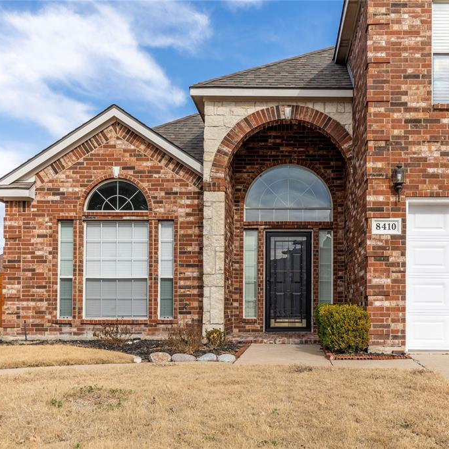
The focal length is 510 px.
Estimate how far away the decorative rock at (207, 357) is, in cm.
819.1
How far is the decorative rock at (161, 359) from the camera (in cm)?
810.2
